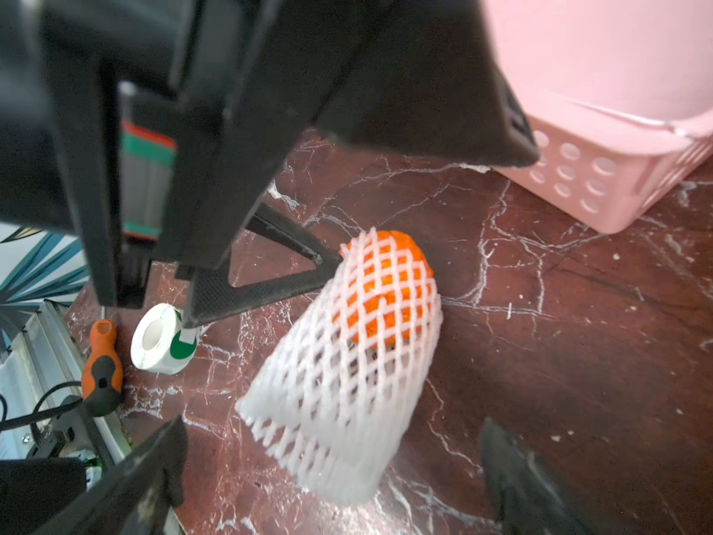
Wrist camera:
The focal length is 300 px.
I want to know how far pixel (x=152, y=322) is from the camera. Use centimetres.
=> 25.3 cm
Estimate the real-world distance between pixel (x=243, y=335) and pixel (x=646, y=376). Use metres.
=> 0.245 m
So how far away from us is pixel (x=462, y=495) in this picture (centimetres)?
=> 15.5 cm
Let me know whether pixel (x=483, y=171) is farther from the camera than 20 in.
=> no
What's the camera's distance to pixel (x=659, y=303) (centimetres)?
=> 15.9 cm
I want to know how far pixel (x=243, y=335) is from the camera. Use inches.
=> 9.6 in
